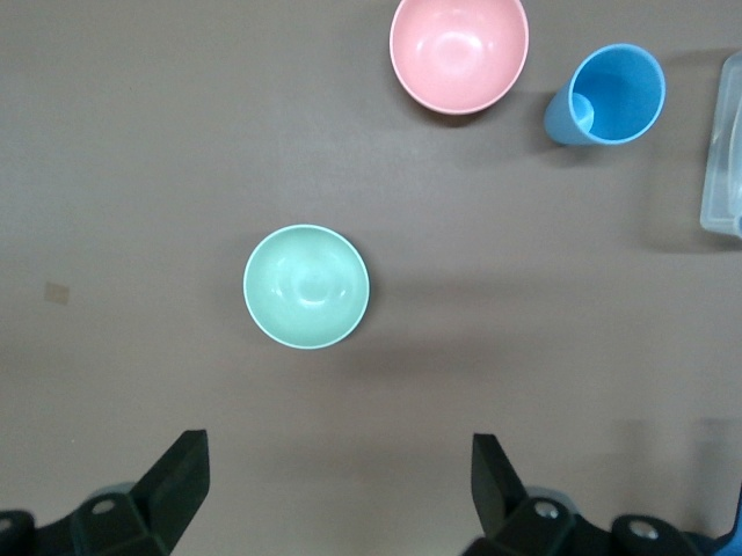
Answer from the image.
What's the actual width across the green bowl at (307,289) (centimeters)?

13.7 cm

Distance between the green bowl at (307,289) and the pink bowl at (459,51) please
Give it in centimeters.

30.8 cm

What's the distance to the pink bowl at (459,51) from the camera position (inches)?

18.6 in

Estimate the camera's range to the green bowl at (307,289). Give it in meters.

0.523 m

